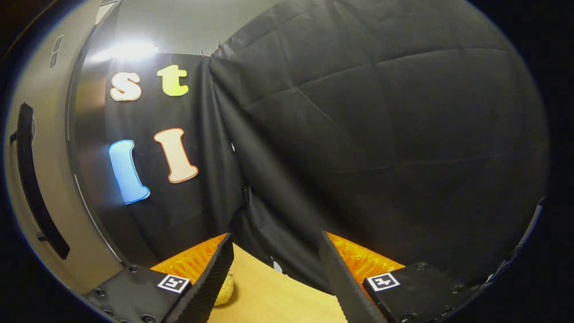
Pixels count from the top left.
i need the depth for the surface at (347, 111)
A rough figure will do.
51 cm
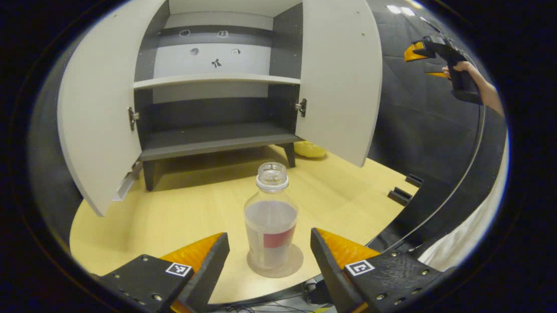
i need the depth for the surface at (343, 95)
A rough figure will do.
33 cm
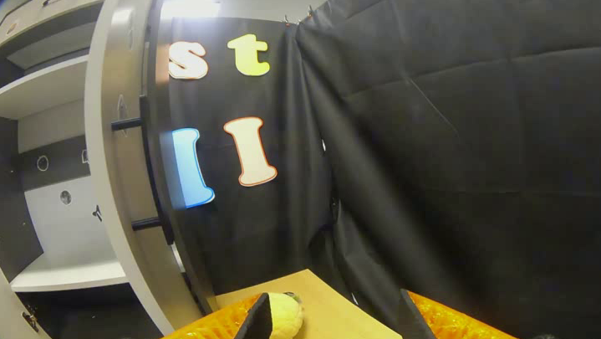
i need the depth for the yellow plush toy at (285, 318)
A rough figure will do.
53 cm
